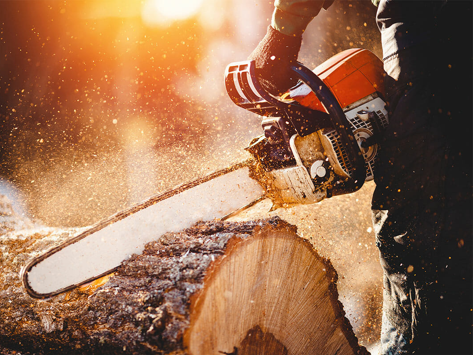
Determine whether the chainsaw engine housing is narrower than 10cm.
No.
Looking at the picture, what's the actual width of the chainsaw guide bar?
6.7cm.
Wider than 4.6cm? I mean the brown work glove.
Yes.
Please work out how wide the chainsaw is.
24.4cm.
What is the maximum extent of the chainsaw guide bar?
44.1cm.
How far does the camera sit from the orange chainsaw body?
52.5cm.
